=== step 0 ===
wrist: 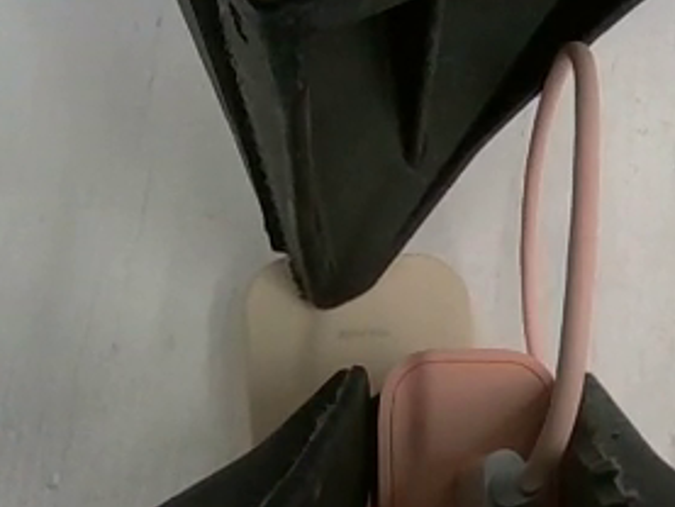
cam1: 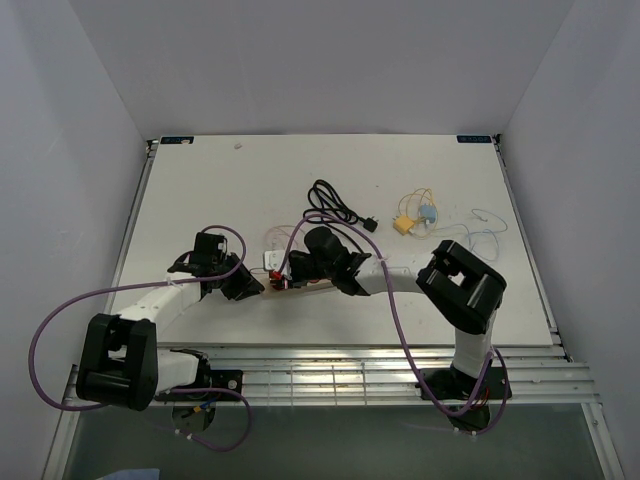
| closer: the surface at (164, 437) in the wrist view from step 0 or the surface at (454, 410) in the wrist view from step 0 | the surface at (454, 410) in the wrist view from step 0 |
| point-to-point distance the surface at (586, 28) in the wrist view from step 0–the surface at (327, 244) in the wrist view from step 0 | 5.5 cm |
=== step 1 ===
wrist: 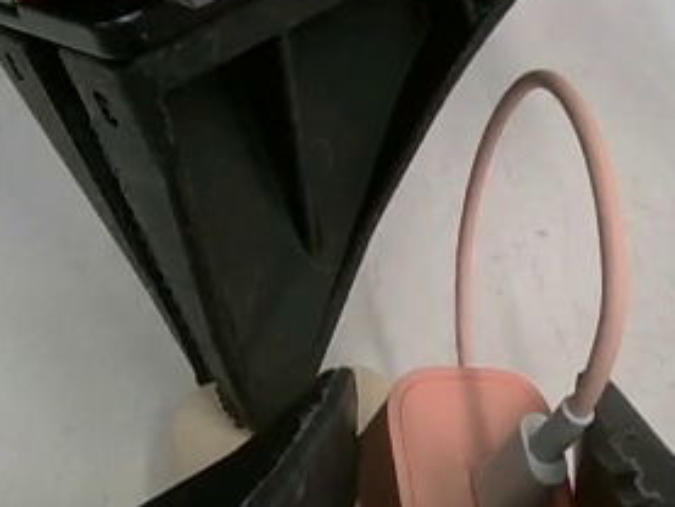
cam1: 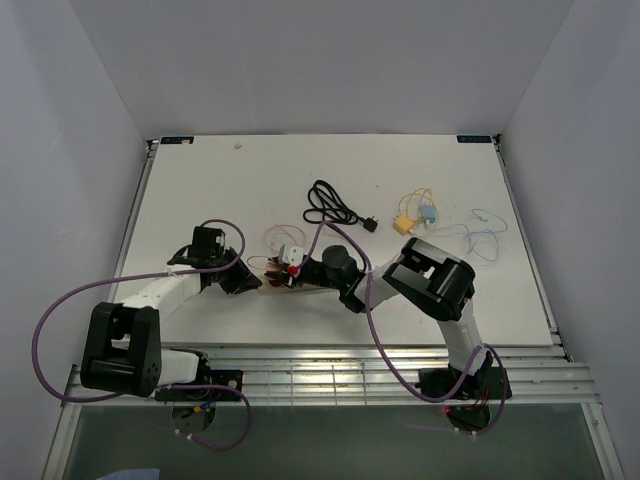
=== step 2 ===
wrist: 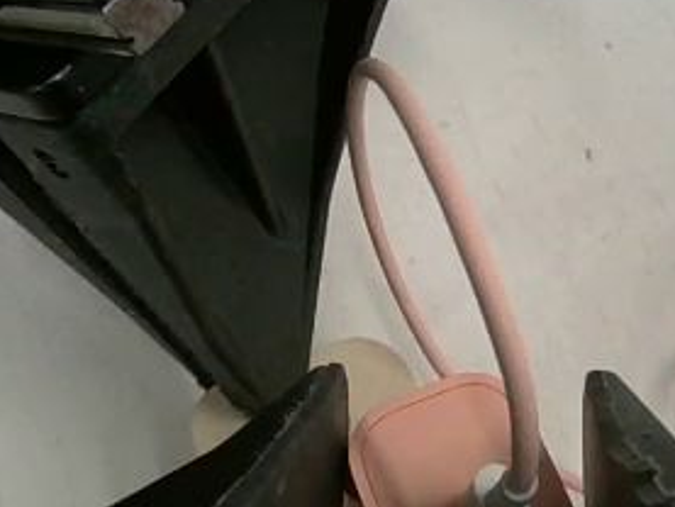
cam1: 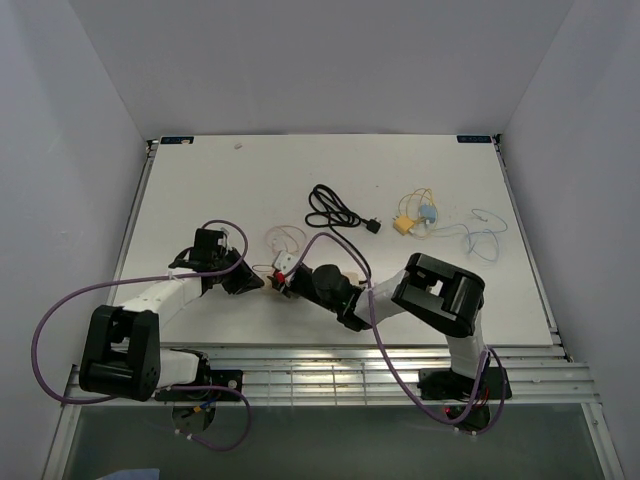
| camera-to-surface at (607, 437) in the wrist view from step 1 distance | 10.8 cm |
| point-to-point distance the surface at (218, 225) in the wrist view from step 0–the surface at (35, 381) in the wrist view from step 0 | 4.8 cm |
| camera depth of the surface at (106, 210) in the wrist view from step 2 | 13.8 cm |
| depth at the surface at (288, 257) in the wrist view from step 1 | 16.0 cm |
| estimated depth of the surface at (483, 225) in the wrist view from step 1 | 23.1 cm |
